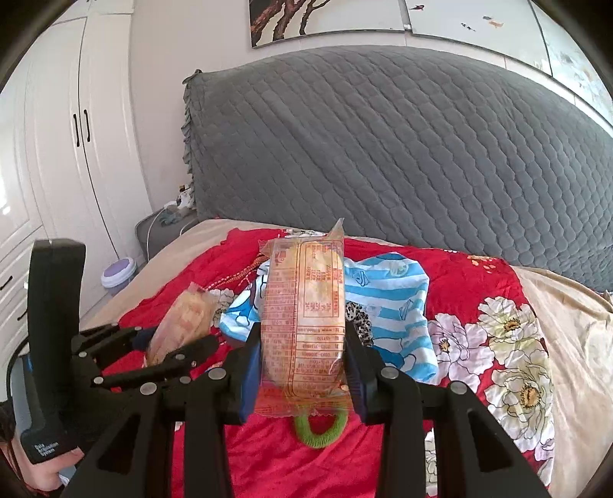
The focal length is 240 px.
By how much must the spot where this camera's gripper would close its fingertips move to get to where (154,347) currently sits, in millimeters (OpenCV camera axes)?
(-125, 29, 27)

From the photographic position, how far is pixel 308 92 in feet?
1.75

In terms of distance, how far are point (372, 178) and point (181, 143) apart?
1.09 meters

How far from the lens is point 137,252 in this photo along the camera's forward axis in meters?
1.31

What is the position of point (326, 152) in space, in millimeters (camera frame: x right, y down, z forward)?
(59, -320, 595)

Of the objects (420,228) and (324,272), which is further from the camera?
(420,228)

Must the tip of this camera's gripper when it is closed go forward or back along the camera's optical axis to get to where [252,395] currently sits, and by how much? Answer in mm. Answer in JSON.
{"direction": "back", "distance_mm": 49}

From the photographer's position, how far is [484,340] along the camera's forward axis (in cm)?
29.0

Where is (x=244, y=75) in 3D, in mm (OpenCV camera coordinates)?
(-202, -642, 571)

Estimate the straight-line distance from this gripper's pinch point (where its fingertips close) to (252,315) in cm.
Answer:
29.9

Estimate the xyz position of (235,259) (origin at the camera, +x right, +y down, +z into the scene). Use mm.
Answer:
(-170, -19, 559)

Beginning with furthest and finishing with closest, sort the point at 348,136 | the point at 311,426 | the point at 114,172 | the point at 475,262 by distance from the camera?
1. the point at 114,172
2. the point at 348,136
3. the point at 475,262
4. the point at 311,426

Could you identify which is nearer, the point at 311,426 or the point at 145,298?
the point at 311,426

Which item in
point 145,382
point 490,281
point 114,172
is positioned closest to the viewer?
point 145,382

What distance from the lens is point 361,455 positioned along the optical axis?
205 mm

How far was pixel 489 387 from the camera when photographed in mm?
227

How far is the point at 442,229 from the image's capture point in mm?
562

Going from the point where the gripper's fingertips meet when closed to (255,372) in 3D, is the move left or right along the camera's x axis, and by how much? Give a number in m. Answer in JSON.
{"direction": "left", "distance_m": 0.022}

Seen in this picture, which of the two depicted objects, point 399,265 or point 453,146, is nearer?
point 399,265

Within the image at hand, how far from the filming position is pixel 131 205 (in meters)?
1.22

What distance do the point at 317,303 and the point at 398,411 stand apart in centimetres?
6.1

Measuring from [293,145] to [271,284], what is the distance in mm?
621

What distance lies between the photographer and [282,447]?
0.734ft

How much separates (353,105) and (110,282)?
1291 mm

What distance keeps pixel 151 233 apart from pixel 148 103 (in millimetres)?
880

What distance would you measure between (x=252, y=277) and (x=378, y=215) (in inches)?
14.77

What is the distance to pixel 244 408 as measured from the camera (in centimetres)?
6.8
